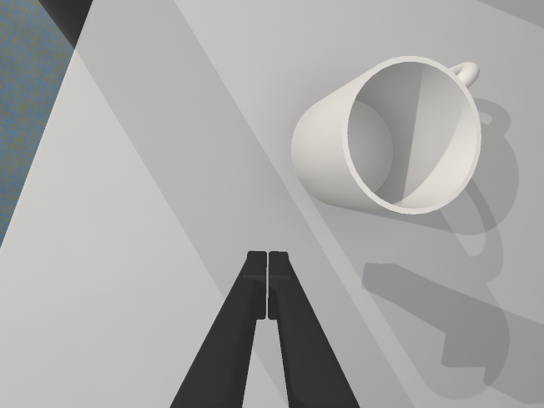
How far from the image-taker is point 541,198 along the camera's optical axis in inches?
12.39

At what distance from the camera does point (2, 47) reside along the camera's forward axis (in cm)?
89.3

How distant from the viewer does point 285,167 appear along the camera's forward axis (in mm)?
258

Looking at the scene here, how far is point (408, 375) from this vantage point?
0.289m

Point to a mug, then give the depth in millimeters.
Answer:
(392, 138), 272 millimeters

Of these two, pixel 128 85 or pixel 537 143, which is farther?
pixel 537 143

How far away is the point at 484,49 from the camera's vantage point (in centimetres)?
29.5

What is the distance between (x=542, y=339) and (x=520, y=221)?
0.339 ft

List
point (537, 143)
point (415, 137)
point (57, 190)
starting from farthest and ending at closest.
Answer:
point (537, 143), point (415, 137), point (57, 190)

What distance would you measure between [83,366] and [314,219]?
0.178 m

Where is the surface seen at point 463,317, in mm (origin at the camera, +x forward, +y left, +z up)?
(299, -152, -90)

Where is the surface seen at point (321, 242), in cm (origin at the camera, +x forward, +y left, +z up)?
(26.7, -3.6, -2.8)

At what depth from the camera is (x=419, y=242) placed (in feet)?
0.941

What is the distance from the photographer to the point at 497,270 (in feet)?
1.004

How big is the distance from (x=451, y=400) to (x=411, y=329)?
0.070 meters

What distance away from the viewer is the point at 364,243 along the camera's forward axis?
0.275 metres

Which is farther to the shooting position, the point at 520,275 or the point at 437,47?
the point at 520,275

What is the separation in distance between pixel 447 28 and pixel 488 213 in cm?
14.9
